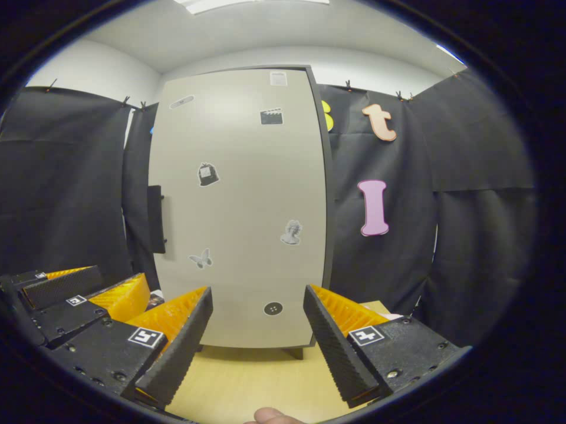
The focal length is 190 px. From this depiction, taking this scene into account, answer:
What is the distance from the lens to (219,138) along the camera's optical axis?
343mm

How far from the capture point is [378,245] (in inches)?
34.61

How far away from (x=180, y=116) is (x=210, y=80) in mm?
144

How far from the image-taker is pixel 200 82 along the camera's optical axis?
0.336 m

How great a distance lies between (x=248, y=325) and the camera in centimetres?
35.4

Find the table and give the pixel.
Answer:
(240, 382)

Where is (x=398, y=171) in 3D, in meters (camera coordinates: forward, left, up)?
(0.880, -0.645, 0.253)

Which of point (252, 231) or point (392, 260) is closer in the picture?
point (252, 231)

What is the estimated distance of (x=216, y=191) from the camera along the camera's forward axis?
34.5cm

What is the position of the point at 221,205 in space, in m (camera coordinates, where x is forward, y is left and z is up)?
(0.347, 0.116, 0.014)

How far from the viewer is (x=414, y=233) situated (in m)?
0.859

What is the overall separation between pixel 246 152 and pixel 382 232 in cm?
83.1

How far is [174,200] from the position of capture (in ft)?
1.095

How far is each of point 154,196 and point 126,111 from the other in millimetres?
1178

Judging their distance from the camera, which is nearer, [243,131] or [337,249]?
[243,131]

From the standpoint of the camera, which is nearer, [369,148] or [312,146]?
[312,146]

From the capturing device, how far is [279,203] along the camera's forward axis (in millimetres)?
360

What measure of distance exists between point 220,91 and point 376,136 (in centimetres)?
89.3
